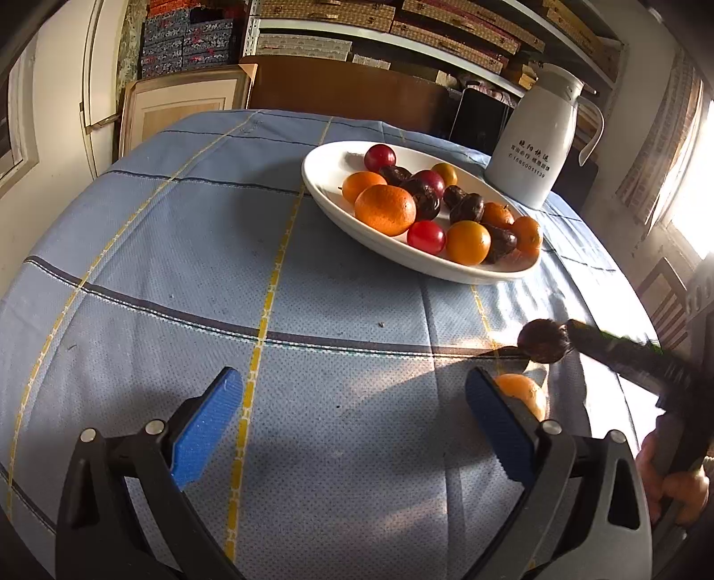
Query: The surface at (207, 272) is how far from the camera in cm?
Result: roughly 17 cm
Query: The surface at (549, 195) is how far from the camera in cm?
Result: roughly 53 cm
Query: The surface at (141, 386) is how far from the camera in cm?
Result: roughly 11 cm
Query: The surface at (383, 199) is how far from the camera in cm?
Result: roughly 19 cm
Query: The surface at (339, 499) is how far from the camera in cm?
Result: roughly 10 cm
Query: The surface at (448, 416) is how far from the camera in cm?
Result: roughly 14 cm
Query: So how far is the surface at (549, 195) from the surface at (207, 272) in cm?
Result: roughly 73 cm
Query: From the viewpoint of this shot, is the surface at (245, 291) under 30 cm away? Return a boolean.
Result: true
